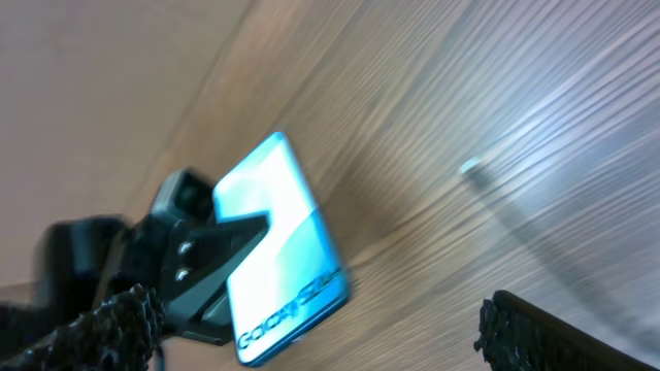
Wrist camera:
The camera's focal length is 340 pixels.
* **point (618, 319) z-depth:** 26 centimetres
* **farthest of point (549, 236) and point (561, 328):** Point (549, 236)
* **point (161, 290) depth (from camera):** 20 centimetres
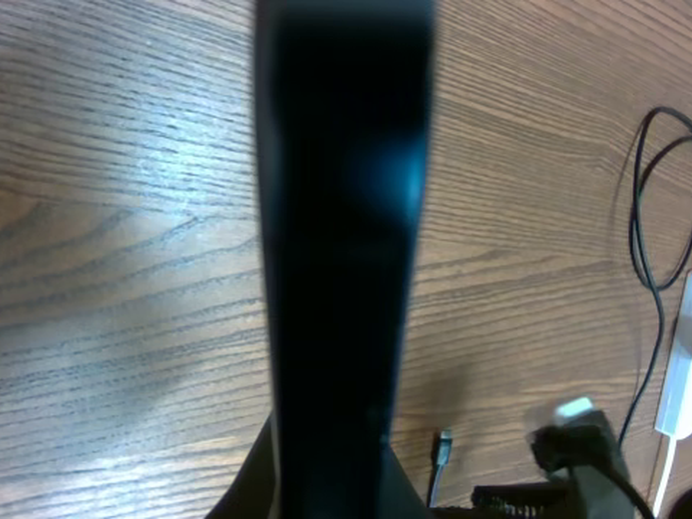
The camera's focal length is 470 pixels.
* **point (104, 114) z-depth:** 20 centimetres
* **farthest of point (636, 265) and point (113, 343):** Point (636, 265)
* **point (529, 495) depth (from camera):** 31 centimetres
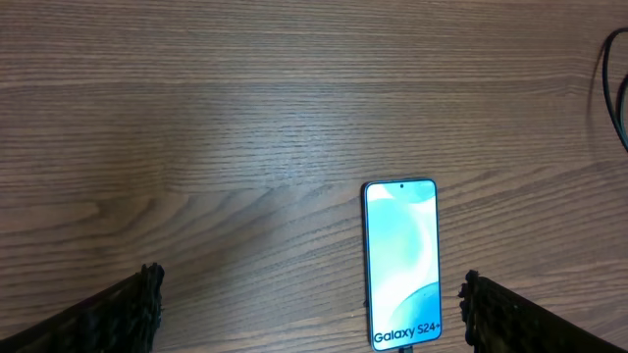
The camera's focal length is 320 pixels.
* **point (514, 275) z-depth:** 34 centimetres
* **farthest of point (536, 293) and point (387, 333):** Point (536, 293)
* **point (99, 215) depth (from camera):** 24 centimetres
